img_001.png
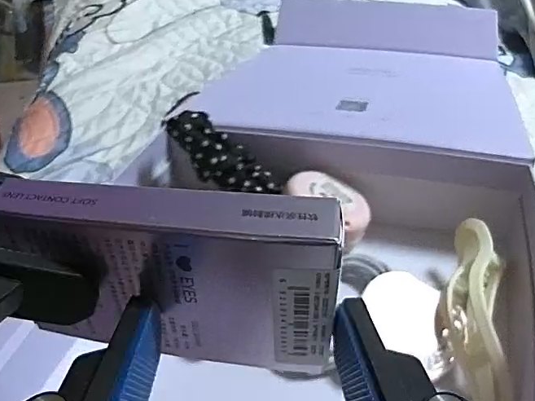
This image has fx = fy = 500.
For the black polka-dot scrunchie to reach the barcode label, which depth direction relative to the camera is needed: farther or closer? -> closer
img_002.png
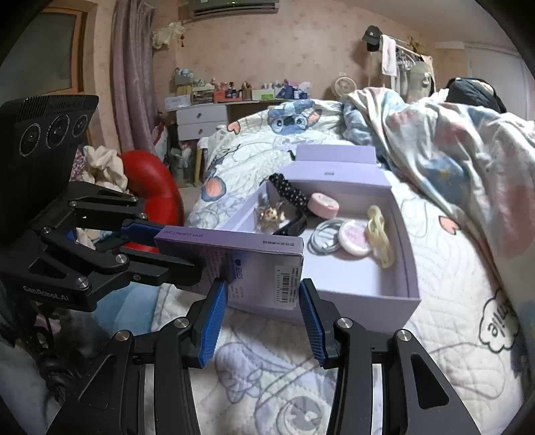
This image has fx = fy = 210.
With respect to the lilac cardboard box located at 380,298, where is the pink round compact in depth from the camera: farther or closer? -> farther
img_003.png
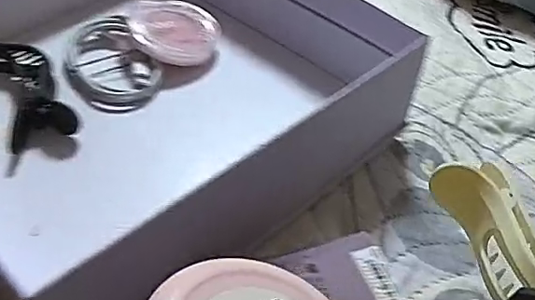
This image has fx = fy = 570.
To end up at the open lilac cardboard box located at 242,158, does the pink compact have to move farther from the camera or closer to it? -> closer
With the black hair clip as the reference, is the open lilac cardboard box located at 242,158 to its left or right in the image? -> right
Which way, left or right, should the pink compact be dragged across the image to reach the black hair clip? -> left
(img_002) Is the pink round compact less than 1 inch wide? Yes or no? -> No
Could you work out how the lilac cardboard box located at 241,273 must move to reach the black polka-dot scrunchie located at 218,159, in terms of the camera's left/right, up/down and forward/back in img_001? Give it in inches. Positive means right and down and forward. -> [-0.6, -1.2, +6.5]
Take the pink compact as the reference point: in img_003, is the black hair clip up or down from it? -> down
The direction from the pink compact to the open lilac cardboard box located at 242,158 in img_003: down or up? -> down
